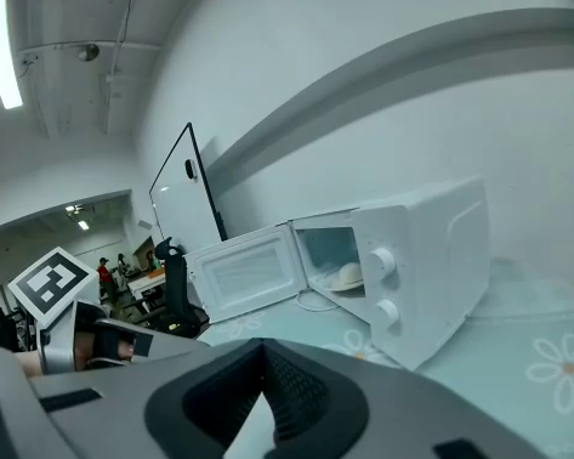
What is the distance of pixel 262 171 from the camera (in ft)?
3.537

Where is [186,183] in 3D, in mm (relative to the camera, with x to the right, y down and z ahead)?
(-655, -313, 1090)

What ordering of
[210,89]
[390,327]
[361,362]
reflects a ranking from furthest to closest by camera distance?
[210,89] → [390,327] → [361,362]

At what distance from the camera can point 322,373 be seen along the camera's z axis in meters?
0.063

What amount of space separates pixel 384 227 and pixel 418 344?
0.561 feet

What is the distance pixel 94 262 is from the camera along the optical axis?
3151 millimetres

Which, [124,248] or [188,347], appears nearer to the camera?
[188,347]

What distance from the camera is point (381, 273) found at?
22.3 centimetres

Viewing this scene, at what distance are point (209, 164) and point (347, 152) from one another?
2.824 feet

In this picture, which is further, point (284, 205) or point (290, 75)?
point (284, 205)

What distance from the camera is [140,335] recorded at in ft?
0.330

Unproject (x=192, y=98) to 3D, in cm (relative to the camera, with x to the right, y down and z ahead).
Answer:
(-64.9, -96.7, 108.4)

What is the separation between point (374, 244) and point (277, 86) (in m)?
0.817

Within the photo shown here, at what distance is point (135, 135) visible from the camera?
2.086 metres

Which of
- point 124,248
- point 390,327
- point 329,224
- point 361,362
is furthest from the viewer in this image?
point 124,248

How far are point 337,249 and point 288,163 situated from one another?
544 mm

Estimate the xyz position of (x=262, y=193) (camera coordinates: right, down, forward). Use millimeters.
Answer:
(-146, -222, 1119)

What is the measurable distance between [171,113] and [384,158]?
1683mm

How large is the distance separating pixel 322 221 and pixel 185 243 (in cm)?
128.2

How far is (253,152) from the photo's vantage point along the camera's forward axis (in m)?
1.081

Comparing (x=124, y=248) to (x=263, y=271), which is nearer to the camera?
(x=263, y=271)

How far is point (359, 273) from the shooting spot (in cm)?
46.1

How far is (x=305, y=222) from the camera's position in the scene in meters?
0.510
